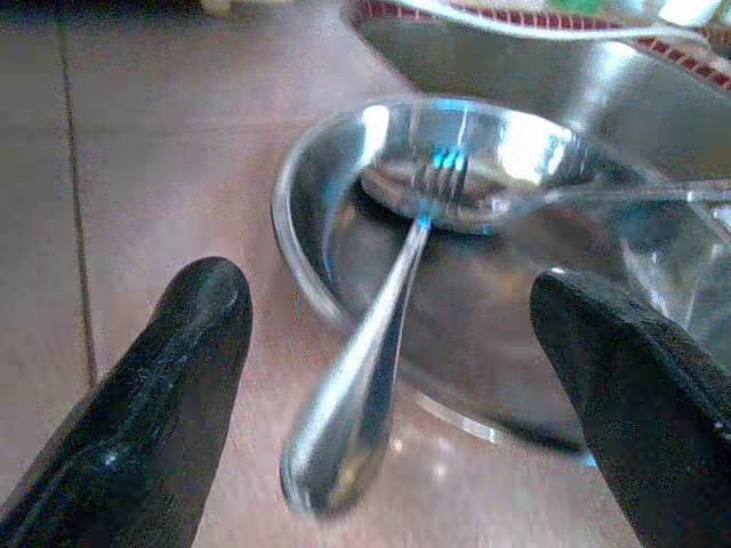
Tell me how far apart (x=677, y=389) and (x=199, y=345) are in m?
0.070

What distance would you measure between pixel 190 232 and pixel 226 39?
0.173 meters

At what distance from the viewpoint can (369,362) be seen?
4.50 inches

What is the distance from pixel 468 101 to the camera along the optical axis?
0.209 meters

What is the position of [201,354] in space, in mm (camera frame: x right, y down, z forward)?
(-27, 13, 72)

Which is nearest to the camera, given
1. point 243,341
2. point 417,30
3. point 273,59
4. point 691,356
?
point 691,356

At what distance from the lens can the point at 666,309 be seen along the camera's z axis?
17.4 centimetres

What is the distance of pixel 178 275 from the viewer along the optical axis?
0.306 ft

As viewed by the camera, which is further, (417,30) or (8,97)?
(417,30)

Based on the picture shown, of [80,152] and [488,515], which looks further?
[80,152]

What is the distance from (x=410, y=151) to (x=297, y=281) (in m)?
0.108

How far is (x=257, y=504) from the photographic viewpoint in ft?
0.360

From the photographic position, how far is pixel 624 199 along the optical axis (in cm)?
19.6

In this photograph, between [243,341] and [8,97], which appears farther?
[8,97]

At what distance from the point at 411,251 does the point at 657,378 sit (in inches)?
4.05

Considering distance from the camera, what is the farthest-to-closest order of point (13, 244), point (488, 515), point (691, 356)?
point (13, 244) → point (488, 515) → point (691, 356)

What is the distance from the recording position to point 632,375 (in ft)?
0.238

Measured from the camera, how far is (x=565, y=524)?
0.402 feet

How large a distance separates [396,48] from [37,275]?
37.9cm

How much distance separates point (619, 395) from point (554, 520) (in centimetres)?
6.7

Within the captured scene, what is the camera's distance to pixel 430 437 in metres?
0.131

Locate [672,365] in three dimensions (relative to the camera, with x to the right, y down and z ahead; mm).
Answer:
(44, 13, 66)

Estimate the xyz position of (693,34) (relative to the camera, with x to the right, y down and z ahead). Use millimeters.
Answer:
(415, -305, 586)
